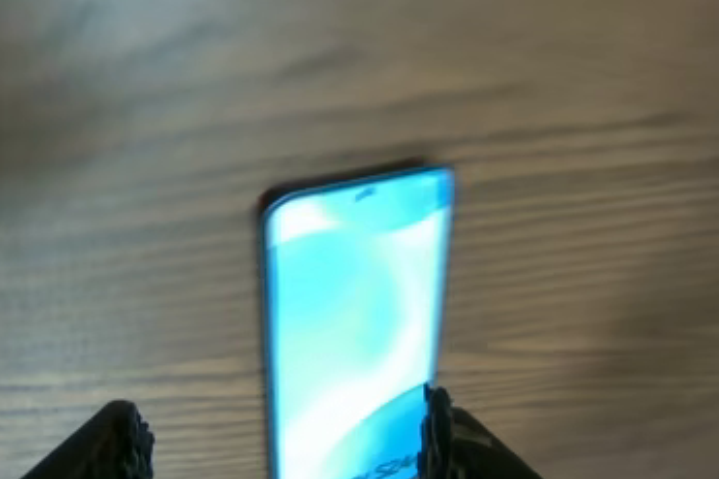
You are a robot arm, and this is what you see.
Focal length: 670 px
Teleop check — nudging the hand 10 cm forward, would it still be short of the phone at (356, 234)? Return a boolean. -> true
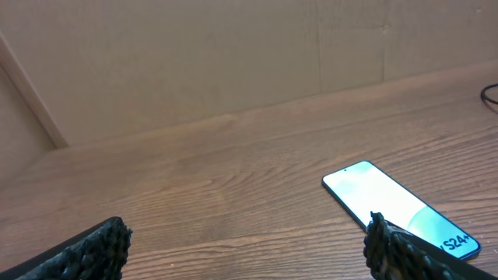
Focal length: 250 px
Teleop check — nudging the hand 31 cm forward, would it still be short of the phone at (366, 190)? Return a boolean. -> false
